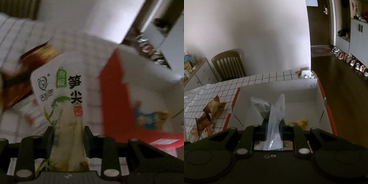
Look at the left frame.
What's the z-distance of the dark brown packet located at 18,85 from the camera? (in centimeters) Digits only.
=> 26.5
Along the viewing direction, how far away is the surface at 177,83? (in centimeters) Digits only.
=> 46.9
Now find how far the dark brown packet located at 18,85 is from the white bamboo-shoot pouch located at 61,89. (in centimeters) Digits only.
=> 16.1
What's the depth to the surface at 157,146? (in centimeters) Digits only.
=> 34.6
